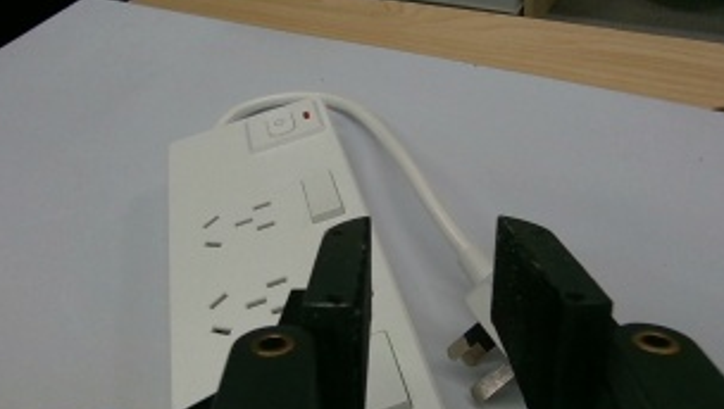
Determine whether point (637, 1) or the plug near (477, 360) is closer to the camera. plug near (477, 360)
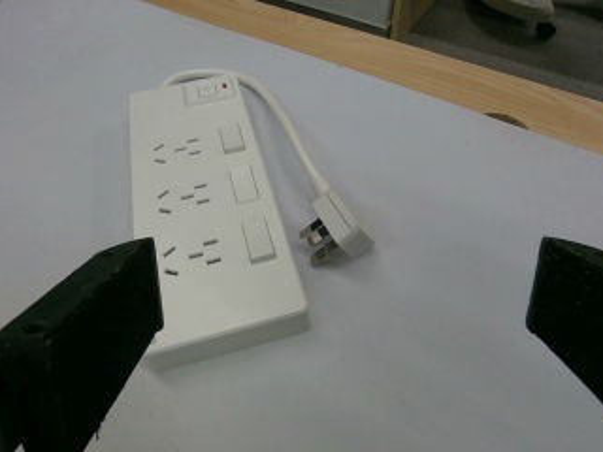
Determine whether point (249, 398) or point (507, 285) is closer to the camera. point (249, 398)
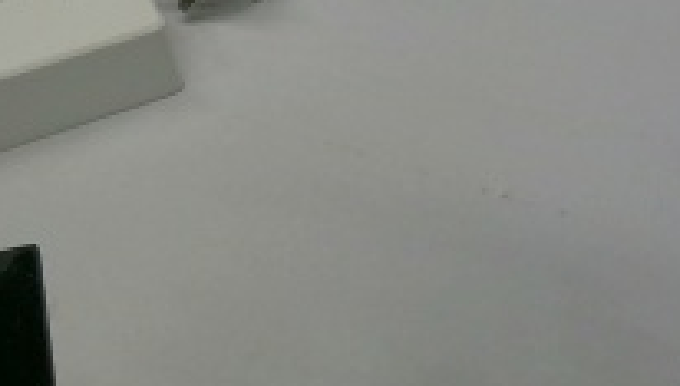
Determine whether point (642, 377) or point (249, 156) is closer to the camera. point (642, 377)
